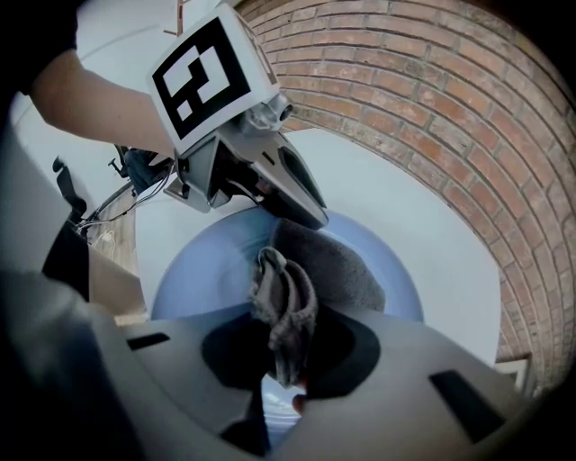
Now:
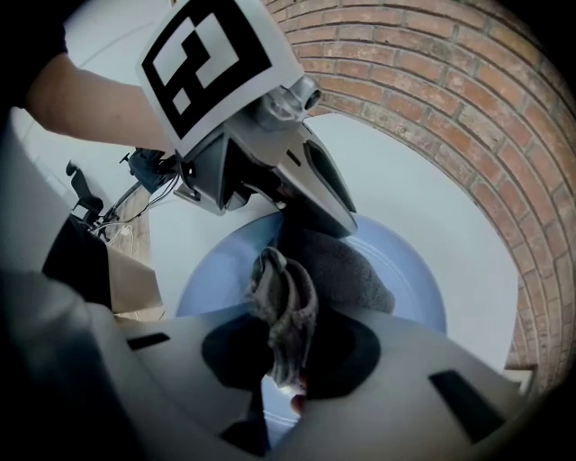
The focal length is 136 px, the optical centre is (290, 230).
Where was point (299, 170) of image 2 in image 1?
[273, 168]
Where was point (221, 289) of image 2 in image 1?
[201, 277]
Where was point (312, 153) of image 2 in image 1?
[286, 157]
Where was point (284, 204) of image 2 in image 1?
[262, 198]
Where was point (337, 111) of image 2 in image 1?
[319, 126]
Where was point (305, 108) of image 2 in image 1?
[280, 120]
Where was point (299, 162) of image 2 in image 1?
[273, 162]
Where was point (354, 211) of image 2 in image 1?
[324, 206]
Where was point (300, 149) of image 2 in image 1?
[274, 152]
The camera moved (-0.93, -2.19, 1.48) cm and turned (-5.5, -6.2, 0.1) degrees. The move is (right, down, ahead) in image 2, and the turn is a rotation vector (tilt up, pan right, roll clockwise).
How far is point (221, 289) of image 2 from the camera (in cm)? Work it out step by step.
Match in image 1: (201, 277)
Lens distortion: too large to triangulate
Depth ≈ 12.1 cm
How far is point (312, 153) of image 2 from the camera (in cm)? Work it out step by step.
Match in image 1: (286, 157)
Lens distortion: too large to triangulate
Depth ≈ 11.1 cm
